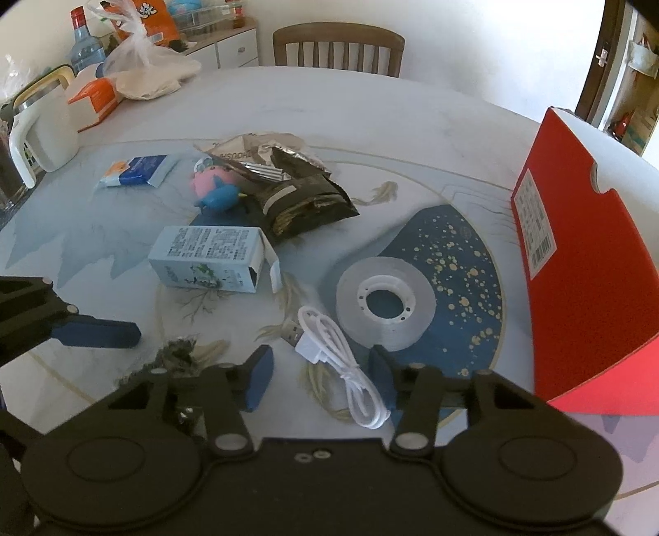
Between pixel (x=245, y=142) and pixel (x=351, y=311), which is nearer the lens?
Answer: pixel (x=351, y=311)
Length of the straight line joining the tape roll at (x=385, y=303) and pixel (x=245, y=142) (centimetres)?
Answer: around 16.1 centimeters
I need to know which is nearer the camera, pixel (x=568, y=289) or pixel (x=261, y=110).
Answer: pixel (x=568, y=289)
